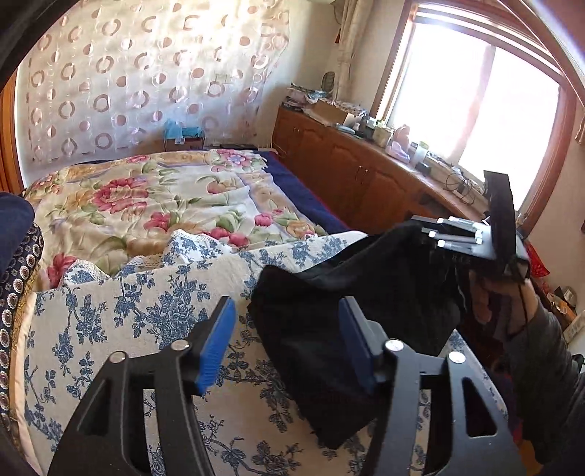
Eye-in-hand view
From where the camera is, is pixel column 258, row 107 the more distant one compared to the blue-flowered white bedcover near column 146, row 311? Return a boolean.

true

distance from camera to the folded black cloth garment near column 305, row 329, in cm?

Roughly 19.2 centimetres from the viewpoint.

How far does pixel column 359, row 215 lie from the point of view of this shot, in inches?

54.7 inches from the camera.

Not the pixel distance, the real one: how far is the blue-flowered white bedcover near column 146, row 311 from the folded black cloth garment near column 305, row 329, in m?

They're about 0.152 metres apart.

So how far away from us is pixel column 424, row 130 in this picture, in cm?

About 126.4 centimetres.

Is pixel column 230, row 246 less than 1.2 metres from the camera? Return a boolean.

true

